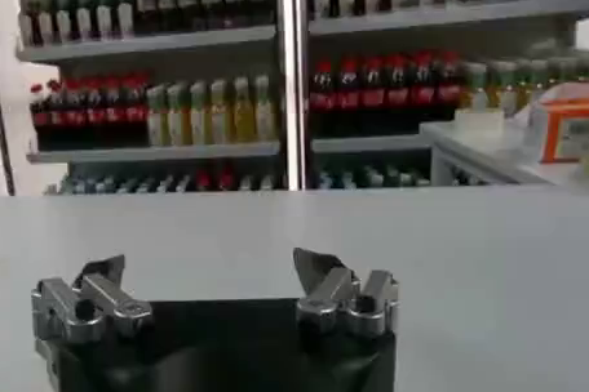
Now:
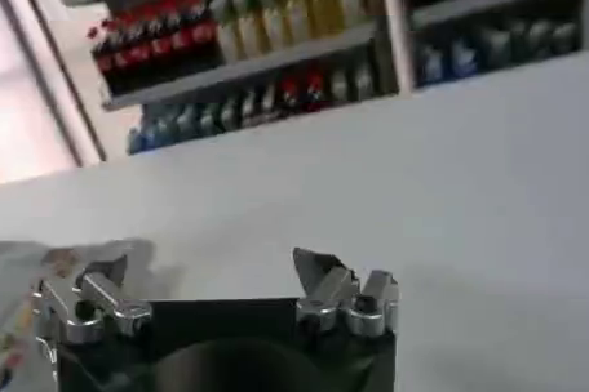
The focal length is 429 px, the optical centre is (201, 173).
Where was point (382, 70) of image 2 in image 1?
[283, 184]
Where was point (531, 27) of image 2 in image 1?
[401, 174]
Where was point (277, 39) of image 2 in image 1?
[199, 135]
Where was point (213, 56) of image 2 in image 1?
[141, 136]
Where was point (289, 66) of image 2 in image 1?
[206, 161]
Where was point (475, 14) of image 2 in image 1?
[365, 155]
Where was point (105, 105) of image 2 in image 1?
[31, 156]
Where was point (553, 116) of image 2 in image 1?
[336, 226]
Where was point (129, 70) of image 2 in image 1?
[62, 129]
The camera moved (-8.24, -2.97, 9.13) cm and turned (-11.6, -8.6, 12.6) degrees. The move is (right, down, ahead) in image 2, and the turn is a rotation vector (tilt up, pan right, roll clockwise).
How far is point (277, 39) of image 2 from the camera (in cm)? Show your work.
In image 1: (199, 135)
Lens distortion: small
With the camera's turn undone = (199, 135) rotated by (11.6, 8.6, -12.6) degrees = (246, 39)
Parallax in x = 246 - 277 = -31 px
Pixels from centre = 246 - 201 = 45 px
Depth = (focal length * move right - pixels from centre * move ahead) / parallax = (429 * (-8.24) - 45 * 9.13) / (-31) = (-3534.96 - 410.85) / (-31) = -3945.81 / (-31) = 127.3 cm
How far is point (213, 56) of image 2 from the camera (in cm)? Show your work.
In image 1: (141, 136)
Lens distortion: small
With the camera's turn undone = (141, 136) rotated by (11.6, 8.6, -12.6) degrees = (188, 55)
Parallax in x = 188 - 213 = -25 px
Pixels from centre = 188 - 201 = -13 px
Depth = (focal length * move right - pixels from centre * move ahead) / parallax = (429 * (-8.24) - (-13) * 9.13) / (-25) = (-3534.96 - (-118.69)) / (-25) = -3416.27 / (-25) = 136.7 cm
